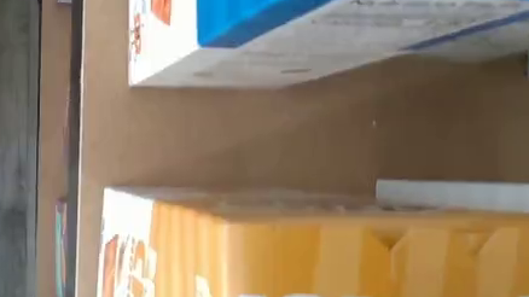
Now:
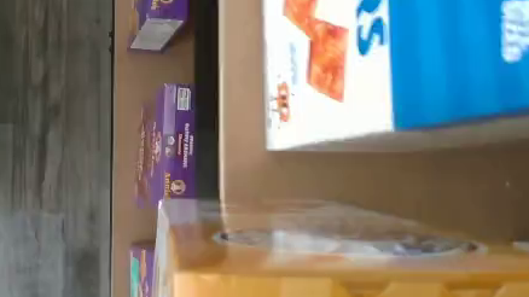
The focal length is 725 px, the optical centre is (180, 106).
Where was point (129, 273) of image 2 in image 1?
[54, 228]
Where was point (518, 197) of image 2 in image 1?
[383, 136]
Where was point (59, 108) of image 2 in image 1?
out of view
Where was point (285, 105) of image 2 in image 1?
[138, 37]
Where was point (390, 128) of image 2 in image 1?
[197, 45]
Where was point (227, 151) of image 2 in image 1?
[89, 86]
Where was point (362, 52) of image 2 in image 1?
out of view
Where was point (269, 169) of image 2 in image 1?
[132, 105]
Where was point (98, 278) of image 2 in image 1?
[25, 234]
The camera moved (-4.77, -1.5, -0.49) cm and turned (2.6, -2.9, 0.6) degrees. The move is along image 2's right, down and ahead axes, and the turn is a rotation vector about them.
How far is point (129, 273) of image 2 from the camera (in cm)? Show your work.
Same point in image 1: (54, 228)
Lens distortion: small
Corrected for the turn = (54, 228) rotated by (-2.6, 2.9, -0.6) degrees = (92, 262)
Disparity in x = 92 - 129 = -37 px
Pixels from centre = 92 - 180 = -88 px
Depth = (focal length · move right - pixels from centre · move ahead) / disparity = (725 · (-4.77) - (-88) · (-0.49)) / (-37) = (-3458.25 - 43.12) / (-37) = -3501.37 / (-37) = 94.6 cm
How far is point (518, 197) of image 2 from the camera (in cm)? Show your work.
Same point in image 1: (383, 136)
Lens distortion: small
Corrected for the turn = (383, 136) rotated by (-2.6, 2.9, -0.6) degrees = (424, 167)
Disparity in x = 424 - 518 = -94 px
Pixels from centre = 424 - 180 = 244 px
Depth = (focal length · move right - pixels from centre · move ahead) / disparity = (725 · (-4.77) - 244 · (-0.49)) / (-94) = (-3458.25 - (-119.56)) / (-94) = -3338.69 / (-94) = 35.5 cm
